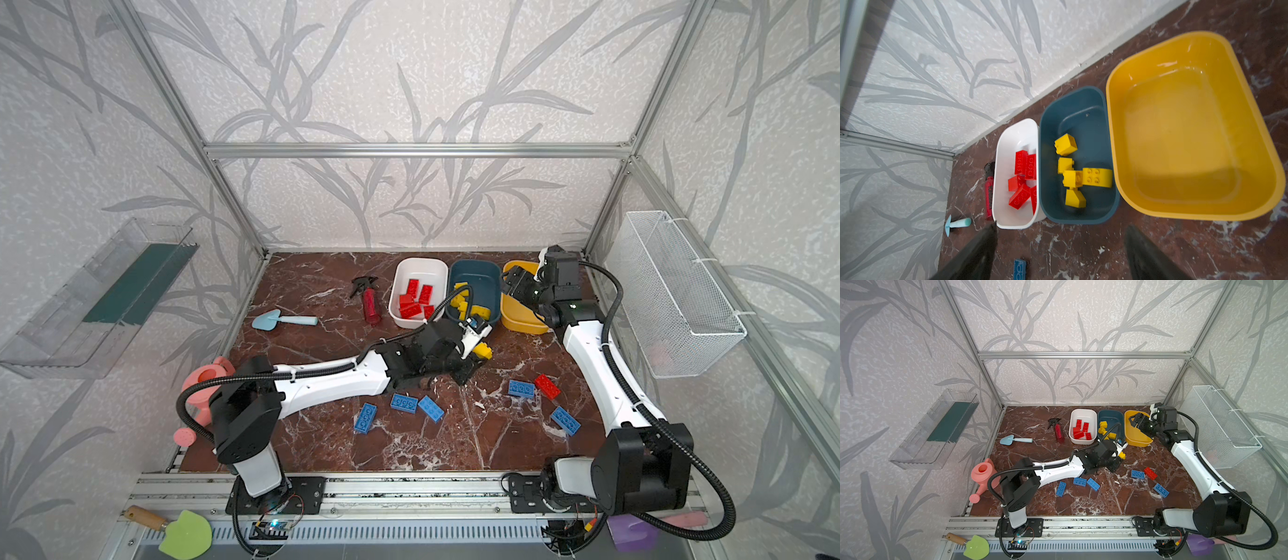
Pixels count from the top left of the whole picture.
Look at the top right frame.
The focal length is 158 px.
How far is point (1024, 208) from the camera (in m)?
0.420
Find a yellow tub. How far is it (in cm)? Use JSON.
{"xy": [1191, 213], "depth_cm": 19.0}
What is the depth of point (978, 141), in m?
0.689
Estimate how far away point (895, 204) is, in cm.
63.7
